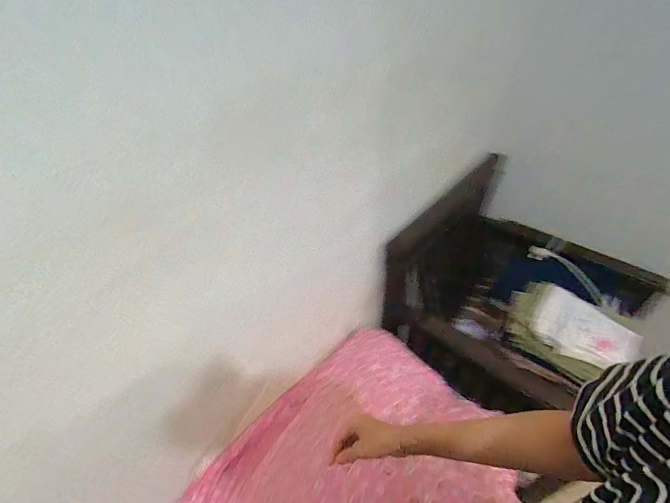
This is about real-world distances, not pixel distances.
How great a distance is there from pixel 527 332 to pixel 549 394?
0.521 feet

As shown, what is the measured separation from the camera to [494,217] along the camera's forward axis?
1.19 m

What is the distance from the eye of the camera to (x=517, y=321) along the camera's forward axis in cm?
86.0

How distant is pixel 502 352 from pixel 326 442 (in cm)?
49.8

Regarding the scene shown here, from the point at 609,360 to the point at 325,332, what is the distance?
67.0 centimetres

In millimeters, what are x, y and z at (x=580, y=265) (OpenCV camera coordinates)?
(814, 47, 1108)

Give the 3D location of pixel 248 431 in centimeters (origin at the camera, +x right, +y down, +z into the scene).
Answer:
(-20.0, 41.6, 77.2)

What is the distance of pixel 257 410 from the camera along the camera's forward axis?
32.19 inches

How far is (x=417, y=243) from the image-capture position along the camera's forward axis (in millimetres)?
1239

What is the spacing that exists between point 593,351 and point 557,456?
20.27 inches

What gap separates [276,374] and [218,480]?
25.2 cm

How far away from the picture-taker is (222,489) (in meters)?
0.68

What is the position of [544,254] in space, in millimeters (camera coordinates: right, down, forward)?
(725, 11, 1156)

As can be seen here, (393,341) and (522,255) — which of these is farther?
(522,255)

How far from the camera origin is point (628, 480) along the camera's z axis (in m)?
0.26

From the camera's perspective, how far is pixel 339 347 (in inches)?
36.46

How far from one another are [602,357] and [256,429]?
31.65 inches

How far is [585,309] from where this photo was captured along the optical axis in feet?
2.71

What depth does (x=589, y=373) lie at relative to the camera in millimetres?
760

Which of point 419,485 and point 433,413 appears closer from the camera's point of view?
point 419,485

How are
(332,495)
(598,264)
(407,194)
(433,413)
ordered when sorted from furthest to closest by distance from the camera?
(598,264) > (407,194) > (433,413) > (332,495)

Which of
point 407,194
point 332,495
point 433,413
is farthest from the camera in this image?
point 407,194
